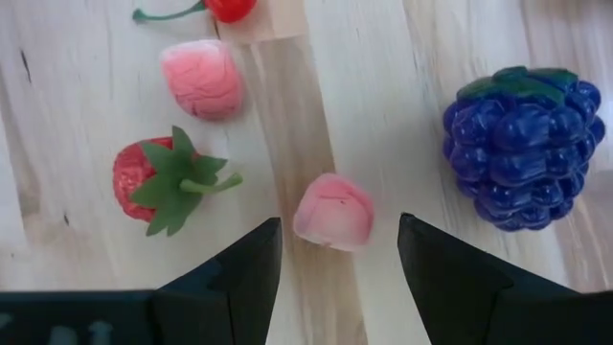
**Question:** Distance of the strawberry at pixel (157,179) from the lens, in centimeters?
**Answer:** 10.0 centimeters.

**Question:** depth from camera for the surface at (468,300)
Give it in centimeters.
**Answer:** 6.5 centimeters.

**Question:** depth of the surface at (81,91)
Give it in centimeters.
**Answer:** 12.9 centimeters.

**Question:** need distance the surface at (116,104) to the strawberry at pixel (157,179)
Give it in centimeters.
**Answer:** 5.4 centimeters.

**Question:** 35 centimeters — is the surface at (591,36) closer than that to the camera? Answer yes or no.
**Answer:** Yes.

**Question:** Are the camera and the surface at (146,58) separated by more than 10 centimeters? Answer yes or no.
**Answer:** Yes.

